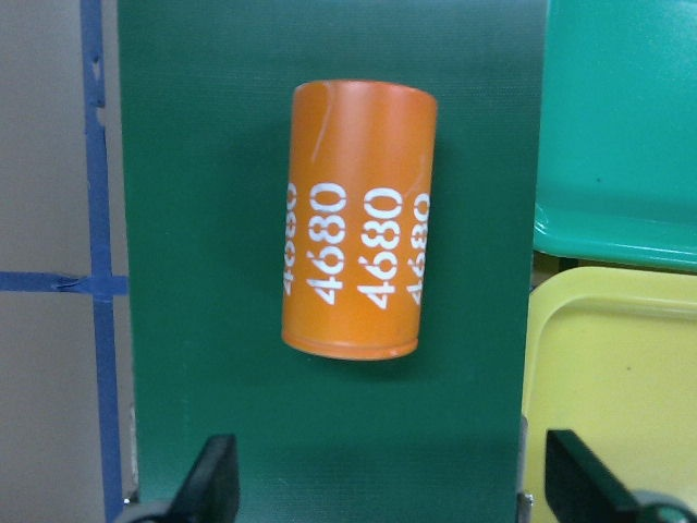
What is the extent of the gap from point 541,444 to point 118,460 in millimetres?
227

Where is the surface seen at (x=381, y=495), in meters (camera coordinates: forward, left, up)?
(0.199, -0.012, -0.092)

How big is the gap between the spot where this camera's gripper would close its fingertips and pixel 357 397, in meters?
0.035

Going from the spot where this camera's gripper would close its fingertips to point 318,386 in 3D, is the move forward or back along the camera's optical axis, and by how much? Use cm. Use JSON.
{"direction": "forward", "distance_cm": 3.2}

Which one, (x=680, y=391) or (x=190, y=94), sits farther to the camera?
(x=680, y=391)

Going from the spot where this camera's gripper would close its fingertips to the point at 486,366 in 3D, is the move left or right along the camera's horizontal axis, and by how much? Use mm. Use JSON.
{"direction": "right", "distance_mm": 40}

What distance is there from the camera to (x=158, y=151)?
0.179m

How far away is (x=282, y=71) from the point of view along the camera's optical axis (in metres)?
0.177

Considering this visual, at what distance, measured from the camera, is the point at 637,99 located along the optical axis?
0.247m

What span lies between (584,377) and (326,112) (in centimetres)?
20.5

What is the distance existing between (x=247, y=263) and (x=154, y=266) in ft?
0.111

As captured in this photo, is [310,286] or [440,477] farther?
[440,477]

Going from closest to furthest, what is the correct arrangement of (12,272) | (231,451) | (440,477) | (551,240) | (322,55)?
(231,451) → (322,55) → (440,477) → (551,240) → (12,272)

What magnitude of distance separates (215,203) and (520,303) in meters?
0.118

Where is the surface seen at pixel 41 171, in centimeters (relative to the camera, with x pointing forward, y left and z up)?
(25.0, 15.3, 4.5)

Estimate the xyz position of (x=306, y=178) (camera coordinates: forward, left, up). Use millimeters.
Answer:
(149, 13, 25)

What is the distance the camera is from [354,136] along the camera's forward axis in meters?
0.142

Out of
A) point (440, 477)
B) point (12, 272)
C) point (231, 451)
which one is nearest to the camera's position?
point (231, 451)

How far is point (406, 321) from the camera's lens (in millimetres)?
156

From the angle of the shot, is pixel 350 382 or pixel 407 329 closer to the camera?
pixel 407 329

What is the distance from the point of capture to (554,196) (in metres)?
0.253

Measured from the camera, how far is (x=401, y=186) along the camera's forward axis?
147 millimetres

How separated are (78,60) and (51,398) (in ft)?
0.565

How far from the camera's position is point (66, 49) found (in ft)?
0.795

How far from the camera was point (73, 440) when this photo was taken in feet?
0.882

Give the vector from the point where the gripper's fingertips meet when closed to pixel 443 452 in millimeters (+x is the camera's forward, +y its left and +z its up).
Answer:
(37, -24, -17)

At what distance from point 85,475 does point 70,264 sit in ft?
0.377
